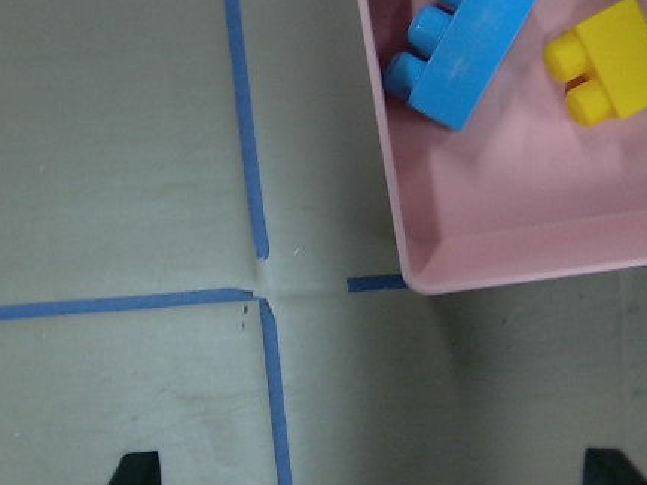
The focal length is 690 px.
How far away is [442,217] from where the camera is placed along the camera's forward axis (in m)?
0.454

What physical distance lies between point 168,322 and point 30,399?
0.114 meters

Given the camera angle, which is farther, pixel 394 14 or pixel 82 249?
pixel 82 249

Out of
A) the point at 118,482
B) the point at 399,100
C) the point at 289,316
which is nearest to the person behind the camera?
the point at 118,482

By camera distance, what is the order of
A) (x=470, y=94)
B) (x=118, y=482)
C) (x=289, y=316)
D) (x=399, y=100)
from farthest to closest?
(x=289, y=316)
(x=399, y=100)
(x=470, y=94)
(x=118, y=482)

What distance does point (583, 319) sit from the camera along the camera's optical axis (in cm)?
46.5

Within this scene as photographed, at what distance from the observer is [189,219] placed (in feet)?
1.515

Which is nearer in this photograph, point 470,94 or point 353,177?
point 470,94

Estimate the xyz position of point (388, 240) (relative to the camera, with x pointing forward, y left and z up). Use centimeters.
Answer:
(46.0, -4.4, 0.2)

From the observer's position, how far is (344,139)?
450 millimetres

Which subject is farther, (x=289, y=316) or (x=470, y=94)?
(x=289, y=316)

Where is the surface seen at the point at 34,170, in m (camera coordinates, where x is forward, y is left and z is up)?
(0.460, 0.193, 0.048)

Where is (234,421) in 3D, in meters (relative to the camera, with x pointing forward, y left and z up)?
(0.484, 0.062, -0.124)

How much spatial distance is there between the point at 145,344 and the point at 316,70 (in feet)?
0.718

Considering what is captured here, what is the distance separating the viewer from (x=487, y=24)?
404mm

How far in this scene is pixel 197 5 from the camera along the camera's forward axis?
439mm

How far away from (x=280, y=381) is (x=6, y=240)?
0.209 m

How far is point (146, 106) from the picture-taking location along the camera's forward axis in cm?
45.0

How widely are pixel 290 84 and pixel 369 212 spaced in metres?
0.099

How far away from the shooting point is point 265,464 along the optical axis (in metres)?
0.489

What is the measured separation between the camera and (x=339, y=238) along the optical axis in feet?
1.513

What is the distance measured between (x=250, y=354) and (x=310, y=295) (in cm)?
5.8

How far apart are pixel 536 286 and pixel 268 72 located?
8.94 inches
